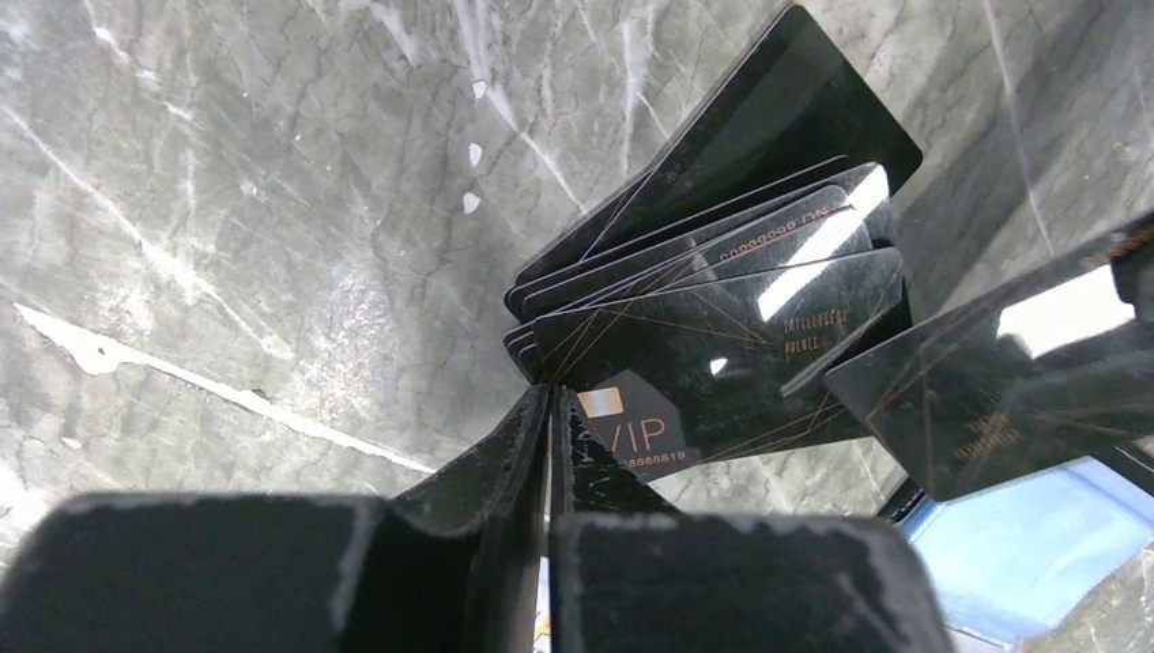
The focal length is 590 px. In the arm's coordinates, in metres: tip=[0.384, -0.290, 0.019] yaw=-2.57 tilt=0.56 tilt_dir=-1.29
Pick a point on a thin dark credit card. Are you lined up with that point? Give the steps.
Thin dark credit card: at (690, 357)
Where the gripper would land: (548, 387)
Gap right in the image ≈ 0.032 m
Gap up in the image ≈ 0.014 m
Image right, in the arm's axes = (cos(yaw), sin(yaw)) = (cos(-2.57), sin(-2.57)) = (-0.841, -0.541)
Image up, in the arm's axes = (-sin(yaw), cos(yaw)) = (0.541, -0.841)
Move = gap right × image right + gap up × image up = 0.032 × (-0.841, -0.541) + 0.014 × (0.541, -0.841) = (-0.019, -0.029) m
Goal = tip + move = (0.384, -0.290) + (-0.019, -0.029) = (0.365, -0.319) m
Length of the move = √((-0.019)² + (-0.029)²) = 0.035 m
Lined up (within 0.02 m)? 0.035 ≥ 0.02, so no
